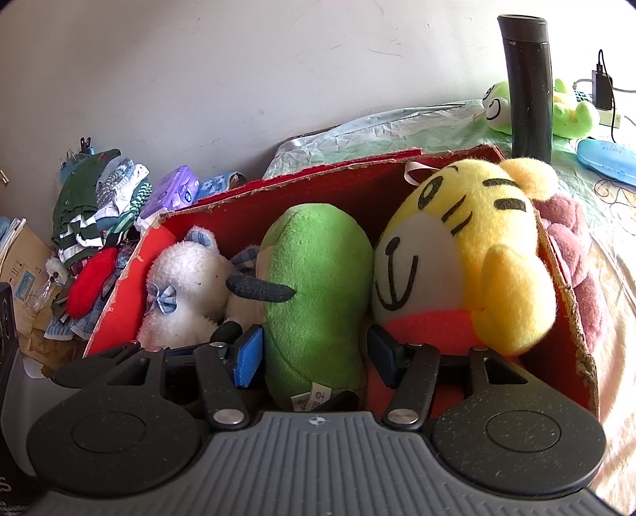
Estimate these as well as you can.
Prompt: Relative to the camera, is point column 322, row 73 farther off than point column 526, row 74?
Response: Yes

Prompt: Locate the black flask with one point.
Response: column 528, row 83

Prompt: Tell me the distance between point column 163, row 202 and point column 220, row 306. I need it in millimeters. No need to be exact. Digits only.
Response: 375

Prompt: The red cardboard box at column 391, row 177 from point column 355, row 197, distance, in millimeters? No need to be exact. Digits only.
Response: 31

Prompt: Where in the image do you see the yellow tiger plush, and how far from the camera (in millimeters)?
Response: column 469, row 254, 104 millimetres

